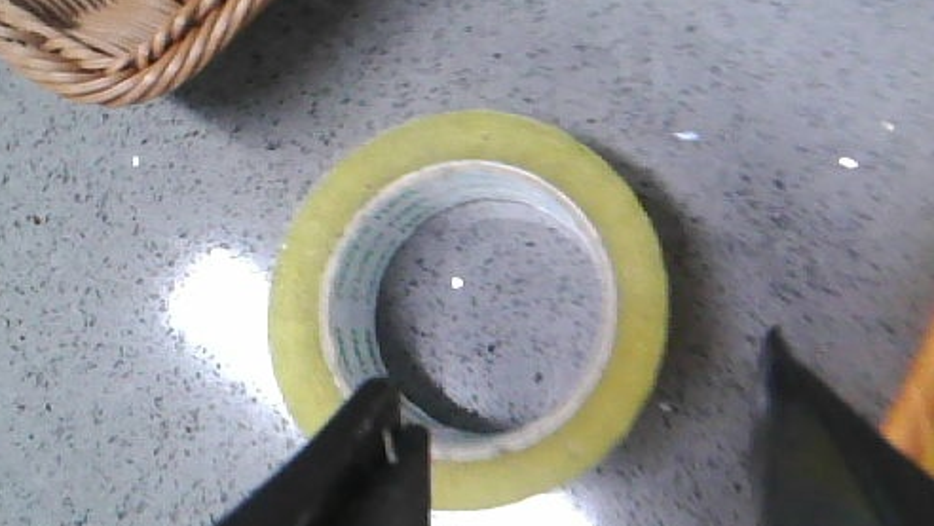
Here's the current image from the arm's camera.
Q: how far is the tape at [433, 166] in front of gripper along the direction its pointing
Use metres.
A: about 0.151 metres
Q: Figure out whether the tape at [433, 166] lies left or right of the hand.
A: left
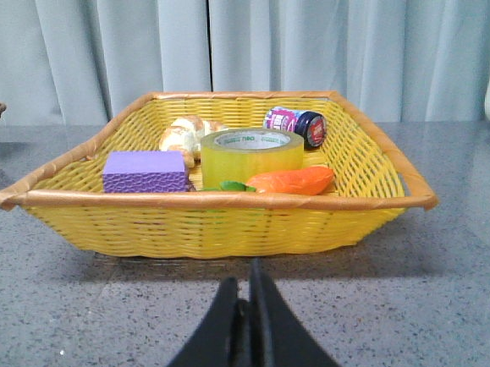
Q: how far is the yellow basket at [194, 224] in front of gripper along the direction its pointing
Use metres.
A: about 0.159 metres
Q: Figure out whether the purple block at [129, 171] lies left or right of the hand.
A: left
